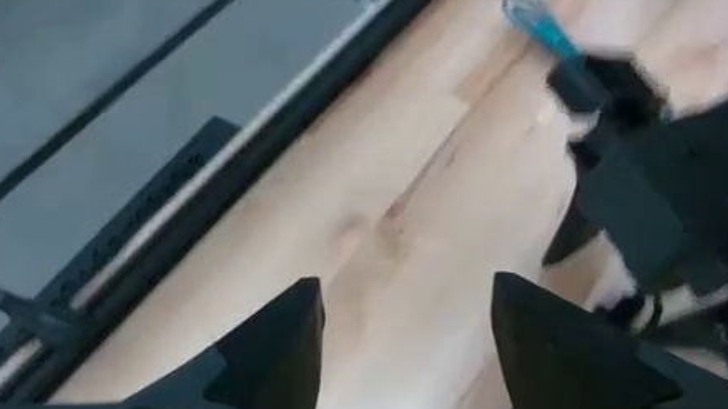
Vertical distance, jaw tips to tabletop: 19 cm
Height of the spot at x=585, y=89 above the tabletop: 11 cm
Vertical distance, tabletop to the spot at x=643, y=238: 13 cm
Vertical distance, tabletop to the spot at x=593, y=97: 11 cm
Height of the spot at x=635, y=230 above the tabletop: 13 cm
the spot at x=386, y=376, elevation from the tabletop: 0 cm
